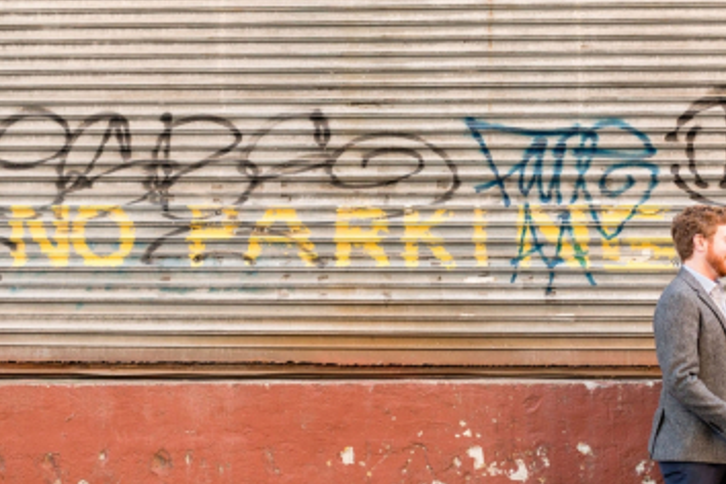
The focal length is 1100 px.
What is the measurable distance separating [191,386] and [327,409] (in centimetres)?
63

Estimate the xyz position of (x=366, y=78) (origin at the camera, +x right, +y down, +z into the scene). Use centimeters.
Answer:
(2, -81, 544)

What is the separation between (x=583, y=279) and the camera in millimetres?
5309

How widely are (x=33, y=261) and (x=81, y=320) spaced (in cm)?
38

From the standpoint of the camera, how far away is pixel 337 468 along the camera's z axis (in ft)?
16.4

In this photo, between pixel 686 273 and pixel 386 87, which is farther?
pixel 386 87

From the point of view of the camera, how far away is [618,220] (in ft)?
17.5

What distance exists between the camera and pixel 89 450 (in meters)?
5.06

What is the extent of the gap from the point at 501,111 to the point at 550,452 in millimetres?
1652

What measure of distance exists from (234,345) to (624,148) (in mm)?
2127

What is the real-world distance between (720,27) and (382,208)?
189 centimetres

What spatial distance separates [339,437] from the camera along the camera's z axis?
501cm

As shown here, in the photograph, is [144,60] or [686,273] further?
[144,60]

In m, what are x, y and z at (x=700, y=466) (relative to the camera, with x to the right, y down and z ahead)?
(1.36, 0.91, 4.42)

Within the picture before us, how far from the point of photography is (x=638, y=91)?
5363 mm

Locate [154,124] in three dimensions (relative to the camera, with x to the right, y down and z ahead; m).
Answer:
(-1.03, -0.58, 5.46)

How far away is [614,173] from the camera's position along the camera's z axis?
5333 millimetres

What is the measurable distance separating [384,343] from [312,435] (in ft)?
1.97

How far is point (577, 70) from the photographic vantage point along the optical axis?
5.38m

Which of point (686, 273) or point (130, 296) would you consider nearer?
point (686, 273)

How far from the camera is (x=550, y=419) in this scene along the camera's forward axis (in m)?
4.99
